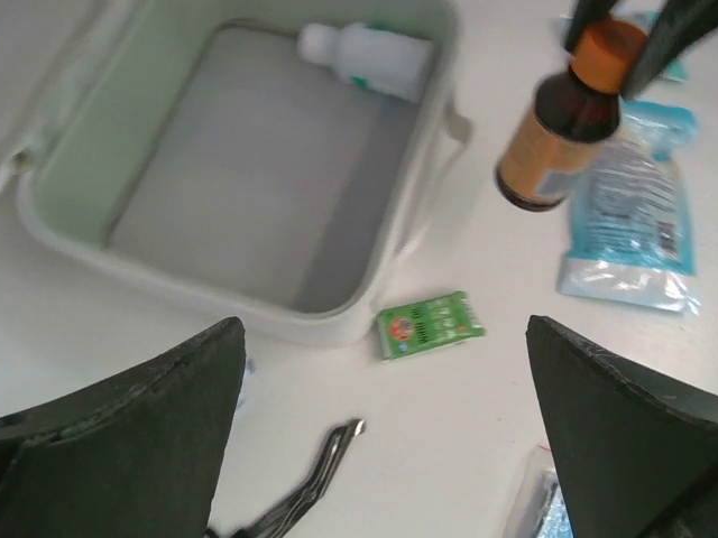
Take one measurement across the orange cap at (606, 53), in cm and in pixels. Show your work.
Actual size ~ 2.3 cm
Endpoints: (580, 40), (630, 66)
Apparent size = sqrt((630 - 580)**2 + (66 - 40)**2) = 56 px
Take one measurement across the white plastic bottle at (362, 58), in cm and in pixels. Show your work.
Actual size ~ 4.2 cm
Endpoints: (355, 84), (371, 28)
Apparent size = sqrt((371 - 355)**2 + (84 - 28)**2) = 58 px
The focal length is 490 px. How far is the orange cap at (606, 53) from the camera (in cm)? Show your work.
Depth = focal length * actual size / apparent size = 490 * 2.3 / 56 = 20.1 cm
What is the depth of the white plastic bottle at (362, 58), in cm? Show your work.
Depth = focal length * actual size / apparent size = 490 * 4.2 / 58 = 35.5 cm
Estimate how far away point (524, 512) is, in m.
0.303
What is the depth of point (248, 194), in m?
0.370
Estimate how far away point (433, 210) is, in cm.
36.9
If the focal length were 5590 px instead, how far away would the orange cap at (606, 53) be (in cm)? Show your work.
Depth = focal length * actual size / apparent size = 5590 * 2.3 / 56 = 229.6 cm
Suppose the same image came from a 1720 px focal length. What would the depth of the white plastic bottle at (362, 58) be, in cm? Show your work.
Depth = focal length * actual size / apparent size = 1720 * 4.2 / 58 = 124.6 cm
